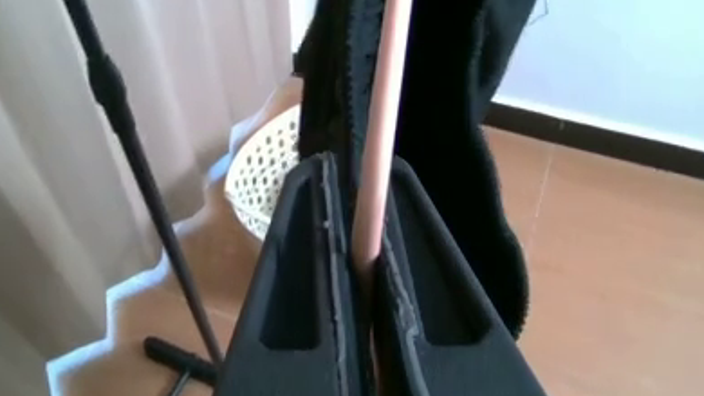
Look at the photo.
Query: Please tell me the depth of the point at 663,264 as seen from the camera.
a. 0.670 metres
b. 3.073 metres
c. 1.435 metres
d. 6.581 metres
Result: c
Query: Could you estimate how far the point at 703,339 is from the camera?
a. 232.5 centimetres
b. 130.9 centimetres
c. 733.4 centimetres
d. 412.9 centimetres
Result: b
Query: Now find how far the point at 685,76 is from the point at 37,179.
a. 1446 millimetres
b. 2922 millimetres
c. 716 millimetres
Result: a
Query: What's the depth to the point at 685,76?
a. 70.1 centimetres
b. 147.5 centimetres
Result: b
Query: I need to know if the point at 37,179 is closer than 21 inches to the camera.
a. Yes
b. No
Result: b
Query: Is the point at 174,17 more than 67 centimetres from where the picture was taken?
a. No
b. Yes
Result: b
